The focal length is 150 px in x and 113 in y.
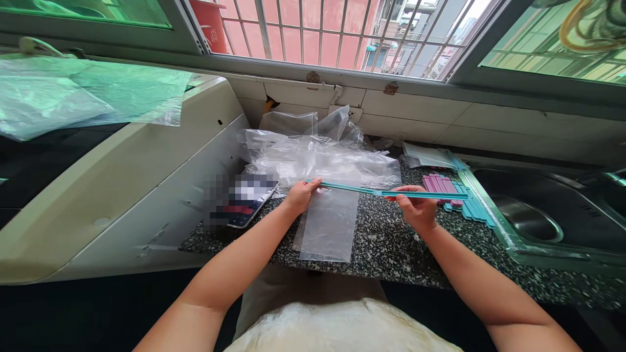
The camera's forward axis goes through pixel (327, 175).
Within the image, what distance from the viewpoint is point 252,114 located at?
592 mm

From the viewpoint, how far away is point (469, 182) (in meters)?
0.483

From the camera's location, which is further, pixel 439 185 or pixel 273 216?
pixel 439 185

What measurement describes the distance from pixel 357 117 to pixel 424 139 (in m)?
0.312

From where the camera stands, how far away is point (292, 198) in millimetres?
294

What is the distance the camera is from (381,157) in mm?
431

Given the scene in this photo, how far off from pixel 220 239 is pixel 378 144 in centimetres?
59.1

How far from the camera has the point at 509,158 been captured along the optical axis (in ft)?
2.233

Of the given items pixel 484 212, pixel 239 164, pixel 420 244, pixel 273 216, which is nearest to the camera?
pixel 273 216

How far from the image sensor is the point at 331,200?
0.320 m

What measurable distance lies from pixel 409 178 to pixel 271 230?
422 millimetres

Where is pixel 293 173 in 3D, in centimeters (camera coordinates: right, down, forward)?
(-9.1, -0.8, 41.6)

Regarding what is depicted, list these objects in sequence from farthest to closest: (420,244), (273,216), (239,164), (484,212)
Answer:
(239,164)
(484,212)
(420,244)
(273,216)

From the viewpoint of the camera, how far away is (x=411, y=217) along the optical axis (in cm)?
27.3

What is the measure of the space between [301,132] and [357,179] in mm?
324

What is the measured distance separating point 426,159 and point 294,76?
21.42 inches

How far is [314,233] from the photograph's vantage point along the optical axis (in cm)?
29.7

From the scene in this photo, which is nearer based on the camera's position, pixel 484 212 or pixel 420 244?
pixel 420 244

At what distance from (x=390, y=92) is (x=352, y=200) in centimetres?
46.2

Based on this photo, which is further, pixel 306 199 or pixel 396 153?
pixel 396 153

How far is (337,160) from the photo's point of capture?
16.56 inches

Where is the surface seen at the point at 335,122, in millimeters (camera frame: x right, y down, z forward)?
(29, -256, 550)

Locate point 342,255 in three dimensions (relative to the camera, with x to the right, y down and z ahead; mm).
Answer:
(29, 200, 293)
